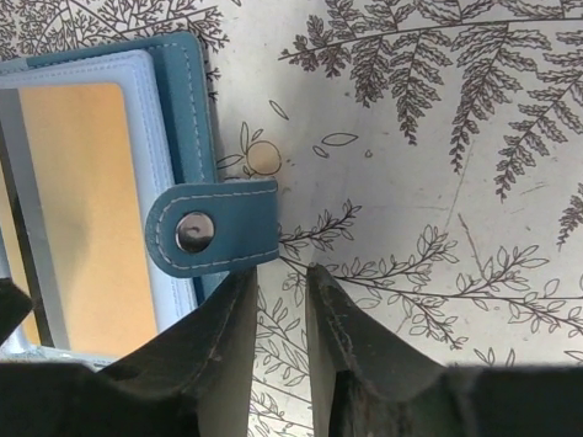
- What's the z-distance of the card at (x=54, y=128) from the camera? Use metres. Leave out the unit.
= 0.151
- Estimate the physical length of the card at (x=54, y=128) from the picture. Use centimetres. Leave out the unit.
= 8.5
